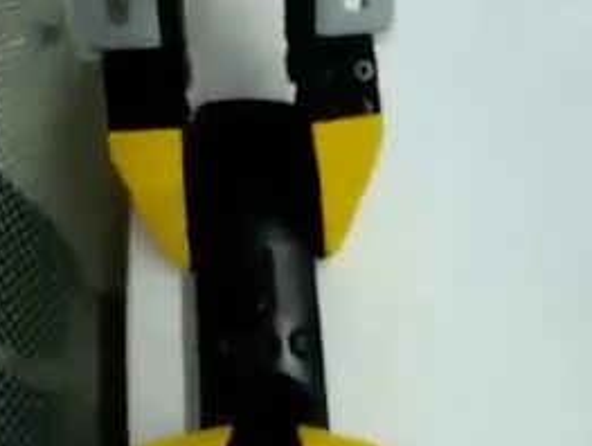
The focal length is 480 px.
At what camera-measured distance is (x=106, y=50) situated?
108mm

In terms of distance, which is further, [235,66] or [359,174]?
[235,66]

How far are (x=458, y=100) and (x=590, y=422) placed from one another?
5.67 inches

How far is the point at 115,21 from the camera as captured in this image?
10.5 centimetres

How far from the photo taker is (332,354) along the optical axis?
150mm

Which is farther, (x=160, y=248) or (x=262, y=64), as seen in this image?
(x=262, y=64)

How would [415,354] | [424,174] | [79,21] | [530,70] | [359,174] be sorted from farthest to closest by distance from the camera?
[530,70], [424,174], [415,354], [359,174], [79,21]

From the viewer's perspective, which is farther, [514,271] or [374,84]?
[514,271]

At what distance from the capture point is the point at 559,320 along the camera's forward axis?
162mm

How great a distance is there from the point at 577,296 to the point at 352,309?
3.73 inches

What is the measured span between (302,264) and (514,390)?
0.091 metres

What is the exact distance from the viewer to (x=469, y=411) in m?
0.147

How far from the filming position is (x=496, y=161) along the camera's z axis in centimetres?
18.3

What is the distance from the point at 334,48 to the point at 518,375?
0.419ft

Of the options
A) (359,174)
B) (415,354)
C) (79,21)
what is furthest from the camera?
(415,354)

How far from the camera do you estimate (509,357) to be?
155 mm

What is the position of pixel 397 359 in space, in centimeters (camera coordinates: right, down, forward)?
(3.4, 4.5, 15.2)

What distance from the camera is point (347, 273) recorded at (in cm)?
16.0

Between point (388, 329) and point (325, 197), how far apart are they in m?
0.054

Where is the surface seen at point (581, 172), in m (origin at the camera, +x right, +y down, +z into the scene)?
(0.129, -0.021, 0.186)

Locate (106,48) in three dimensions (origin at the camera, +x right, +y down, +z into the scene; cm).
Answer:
(-4.7, -4.4, 10.7)

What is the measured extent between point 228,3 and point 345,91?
0.361 ft

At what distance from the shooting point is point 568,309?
0.164 m
